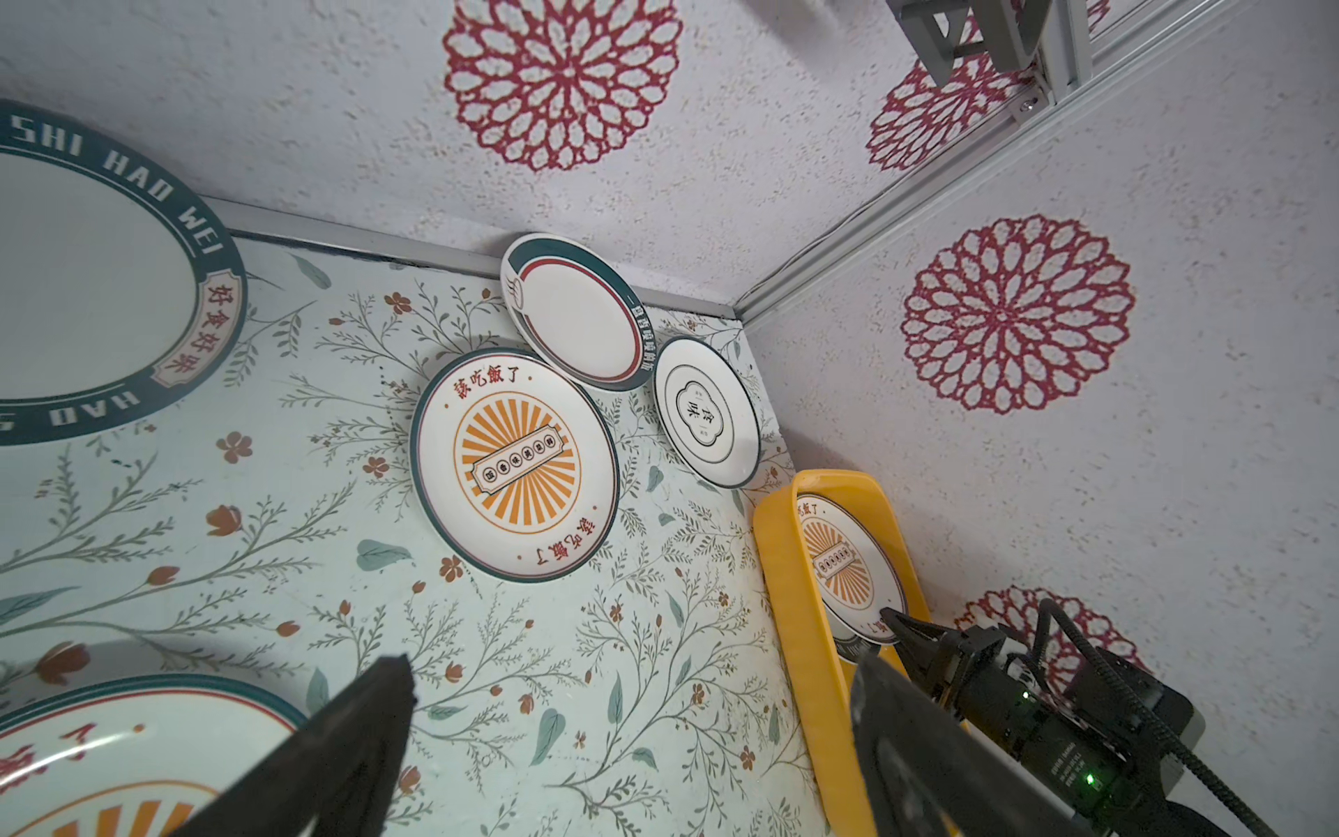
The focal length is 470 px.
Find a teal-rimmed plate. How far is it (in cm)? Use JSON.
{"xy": [579, 315], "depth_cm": 48.6}
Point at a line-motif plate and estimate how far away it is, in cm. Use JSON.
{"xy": [513, 460], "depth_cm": 37.6}
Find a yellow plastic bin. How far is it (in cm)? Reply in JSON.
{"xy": [820, 672], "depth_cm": 45.1}
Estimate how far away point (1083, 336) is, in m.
0.49
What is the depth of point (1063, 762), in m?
0.37
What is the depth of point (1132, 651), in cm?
47.6
